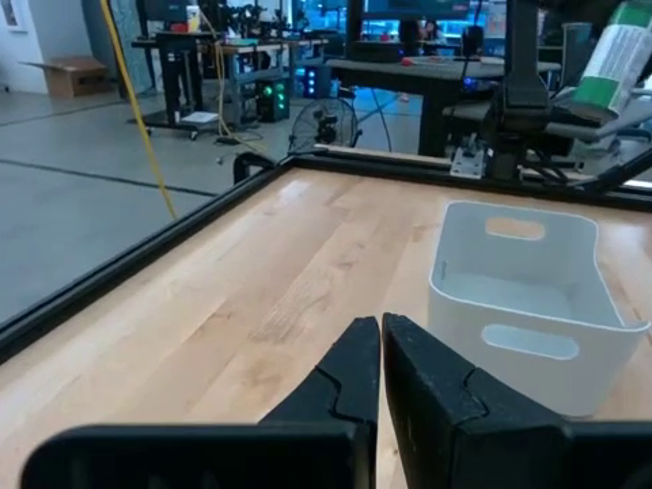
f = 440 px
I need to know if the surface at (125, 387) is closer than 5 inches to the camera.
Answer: No.
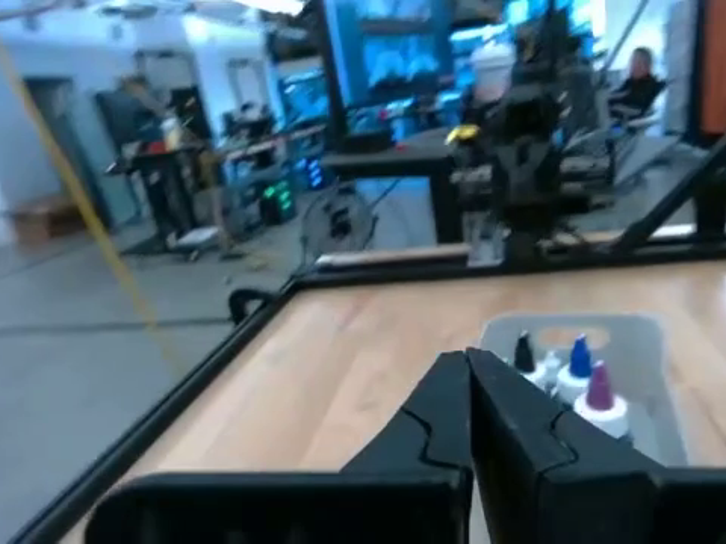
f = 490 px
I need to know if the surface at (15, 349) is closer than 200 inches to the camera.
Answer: Yes.
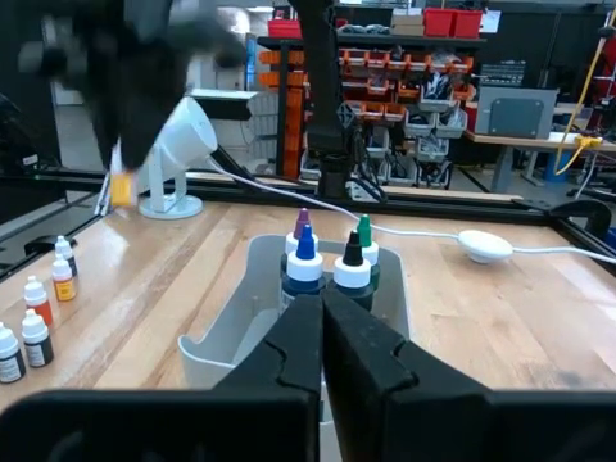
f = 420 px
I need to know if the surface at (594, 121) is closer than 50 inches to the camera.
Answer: No.
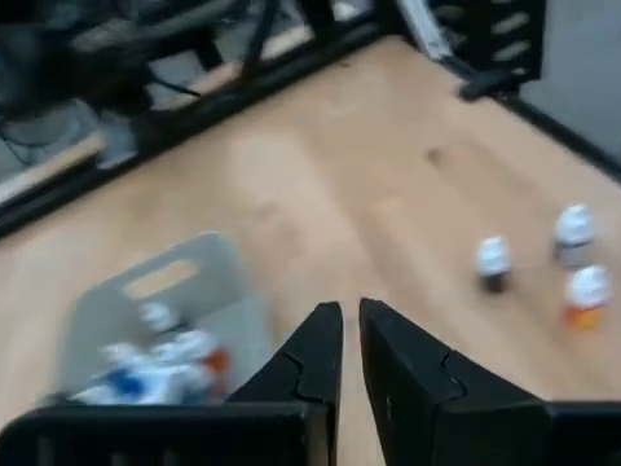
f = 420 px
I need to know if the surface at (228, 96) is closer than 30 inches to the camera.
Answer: Yes.
